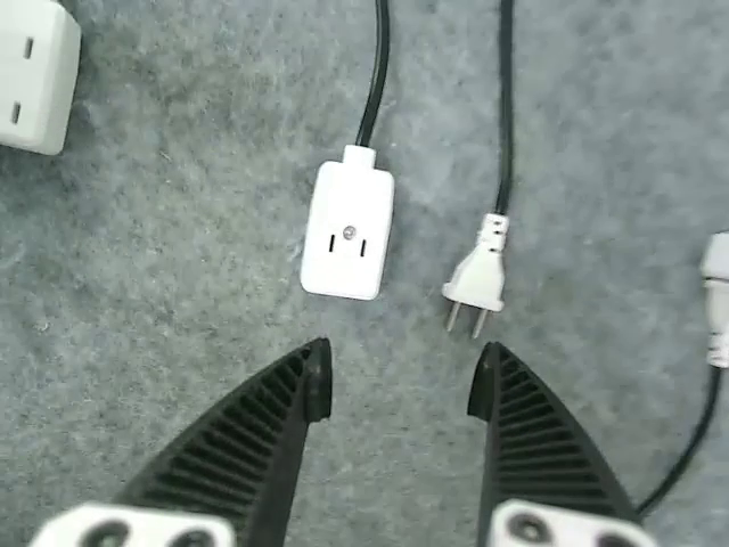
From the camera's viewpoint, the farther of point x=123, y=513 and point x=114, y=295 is point x=114, y=295.
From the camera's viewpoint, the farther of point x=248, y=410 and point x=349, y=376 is point x=349, y=376.
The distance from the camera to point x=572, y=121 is 21.9 centimeters.
